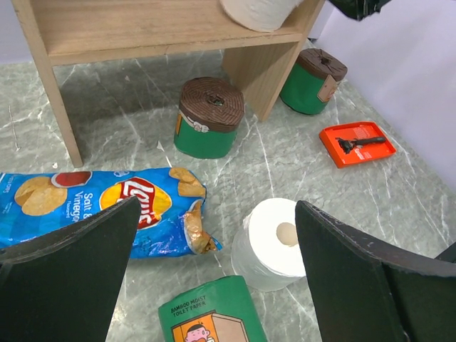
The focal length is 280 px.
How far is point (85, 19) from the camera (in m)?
0.345
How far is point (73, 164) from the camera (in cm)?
45.8
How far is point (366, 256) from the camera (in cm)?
7.6
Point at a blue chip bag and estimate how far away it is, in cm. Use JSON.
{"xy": [38, 203], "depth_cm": 38.1}
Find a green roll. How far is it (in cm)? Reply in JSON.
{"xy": [216, 311], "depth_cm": 29.7}
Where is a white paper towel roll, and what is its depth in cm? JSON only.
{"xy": [266, 256], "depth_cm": 35.4}
